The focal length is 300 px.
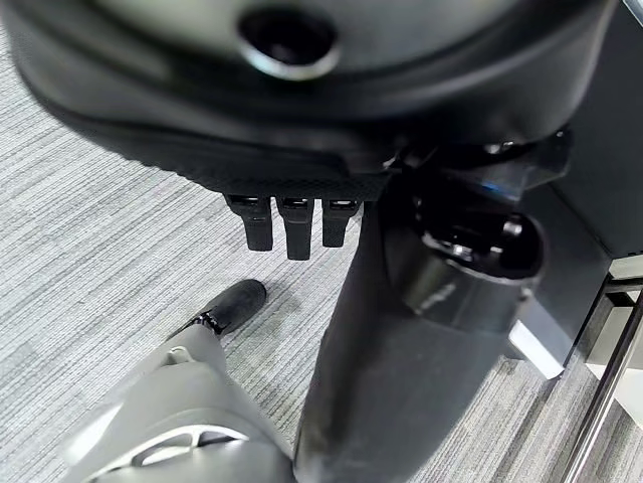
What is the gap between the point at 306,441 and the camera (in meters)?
0.115

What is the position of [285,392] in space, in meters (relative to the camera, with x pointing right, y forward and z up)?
(-0.098, 0.592, -0.271)

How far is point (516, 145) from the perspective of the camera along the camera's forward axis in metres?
0.064

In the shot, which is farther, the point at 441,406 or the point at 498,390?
the point at 498,390

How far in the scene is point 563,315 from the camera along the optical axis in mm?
554

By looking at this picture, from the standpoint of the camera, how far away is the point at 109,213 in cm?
58.2

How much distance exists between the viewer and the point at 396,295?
73 mm

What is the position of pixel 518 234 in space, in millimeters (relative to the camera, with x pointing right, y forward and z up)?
(40, 67, 4)

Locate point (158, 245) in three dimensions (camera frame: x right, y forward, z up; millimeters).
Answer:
(-344, 589, 16)

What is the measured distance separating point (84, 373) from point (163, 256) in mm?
238

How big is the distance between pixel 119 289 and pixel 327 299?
0.390m

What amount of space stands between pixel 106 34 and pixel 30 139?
78.7 centimetres

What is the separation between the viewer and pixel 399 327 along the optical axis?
7.5 cm

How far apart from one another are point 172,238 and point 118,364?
243mm

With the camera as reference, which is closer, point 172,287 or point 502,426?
point 172,287

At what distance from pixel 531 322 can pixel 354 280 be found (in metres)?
0.635

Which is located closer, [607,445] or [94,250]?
[94,250]

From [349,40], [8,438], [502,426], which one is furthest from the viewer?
[502,426]

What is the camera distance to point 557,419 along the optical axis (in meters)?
0.705

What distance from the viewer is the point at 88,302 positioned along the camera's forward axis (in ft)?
1.804

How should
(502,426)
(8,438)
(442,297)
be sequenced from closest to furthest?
(442,297) → (8,438) → (502,426)

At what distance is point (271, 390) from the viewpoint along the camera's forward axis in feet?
1.929

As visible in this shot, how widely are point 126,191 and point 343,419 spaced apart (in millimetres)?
670
